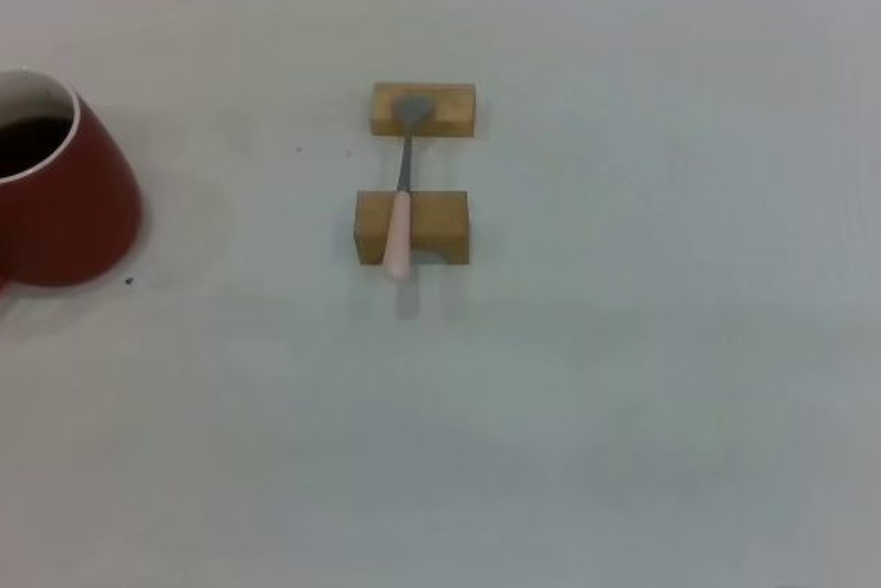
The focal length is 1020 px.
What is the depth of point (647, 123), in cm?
62.5
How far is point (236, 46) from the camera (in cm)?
64.9
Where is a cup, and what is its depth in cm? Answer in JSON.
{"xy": [41, 198], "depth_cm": 49.0}
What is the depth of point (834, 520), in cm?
50.1
